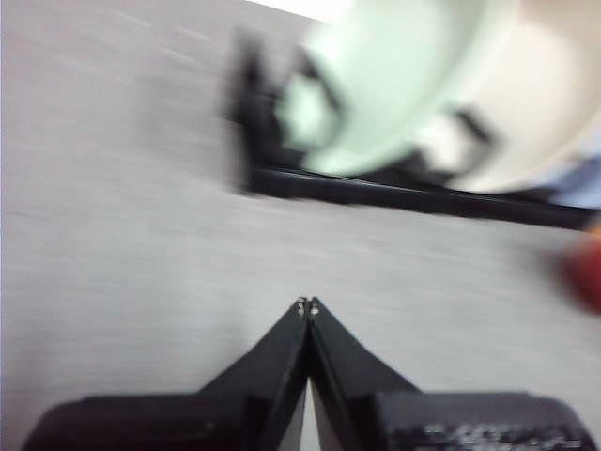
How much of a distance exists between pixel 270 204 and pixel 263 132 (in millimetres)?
57

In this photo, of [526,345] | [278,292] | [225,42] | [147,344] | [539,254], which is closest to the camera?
[147,344]

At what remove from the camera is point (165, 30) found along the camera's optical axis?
486 mm

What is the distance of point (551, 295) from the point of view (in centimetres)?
34.8

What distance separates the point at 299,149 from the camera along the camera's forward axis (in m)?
0.325

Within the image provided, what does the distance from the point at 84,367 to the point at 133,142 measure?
181mm

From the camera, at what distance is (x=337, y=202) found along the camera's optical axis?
34.6 cm

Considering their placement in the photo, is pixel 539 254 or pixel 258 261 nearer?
pixel 258 261

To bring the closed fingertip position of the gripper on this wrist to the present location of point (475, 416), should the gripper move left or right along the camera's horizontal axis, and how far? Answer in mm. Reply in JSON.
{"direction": "right", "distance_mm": 21}

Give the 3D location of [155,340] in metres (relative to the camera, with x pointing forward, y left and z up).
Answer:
(0.211, 0.075, -0.056)

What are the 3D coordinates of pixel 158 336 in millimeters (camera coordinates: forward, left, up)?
(212, 74, -55)

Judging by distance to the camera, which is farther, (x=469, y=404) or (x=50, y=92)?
(x=50, y=92)

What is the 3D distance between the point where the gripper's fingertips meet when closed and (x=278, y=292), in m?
0.127

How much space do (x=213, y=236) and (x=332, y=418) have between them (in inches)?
7.97

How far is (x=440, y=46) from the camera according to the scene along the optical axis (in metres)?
0.302

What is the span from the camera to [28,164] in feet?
0.876

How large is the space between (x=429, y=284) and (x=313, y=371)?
0.209 m

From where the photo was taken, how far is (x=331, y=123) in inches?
12.63

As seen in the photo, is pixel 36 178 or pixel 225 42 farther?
pixel 225 42

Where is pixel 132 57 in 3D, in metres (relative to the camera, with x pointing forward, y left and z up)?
(0.412, 0.168, 0.162)

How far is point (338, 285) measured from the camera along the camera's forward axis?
27.8 centimetres

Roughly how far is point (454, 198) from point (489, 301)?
10.1 centimetres

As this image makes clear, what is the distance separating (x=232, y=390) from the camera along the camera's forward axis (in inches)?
3.15

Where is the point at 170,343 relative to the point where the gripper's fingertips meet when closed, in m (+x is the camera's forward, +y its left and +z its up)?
(0.079, 0.068, -0.031)

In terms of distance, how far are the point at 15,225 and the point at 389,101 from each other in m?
0.260

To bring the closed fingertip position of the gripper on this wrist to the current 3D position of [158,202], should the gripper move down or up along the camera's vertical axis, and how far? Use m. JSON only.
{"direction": "up", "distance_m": 0.042}

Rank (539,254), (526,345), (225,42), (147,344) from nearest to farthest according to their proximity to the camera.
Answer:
(147,344), (526,345), (539,254), (225,42)
